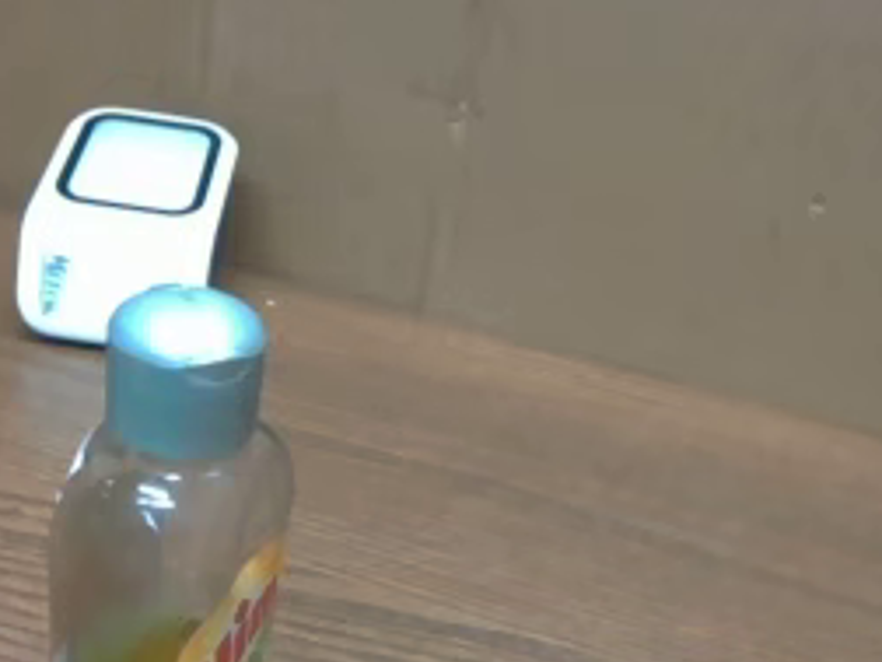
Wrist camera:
further back: the white barcode scanner or the yellow bottle: The white barcode scanner
the white barcode scanner physical width: 3.5 inches
